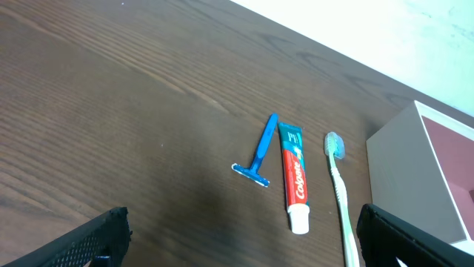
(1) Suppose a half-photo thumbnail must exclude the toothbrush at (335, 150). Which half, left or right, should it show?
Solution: left
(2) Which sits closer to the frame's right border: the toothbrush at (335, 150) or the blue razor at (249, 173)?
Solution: the toothbrush
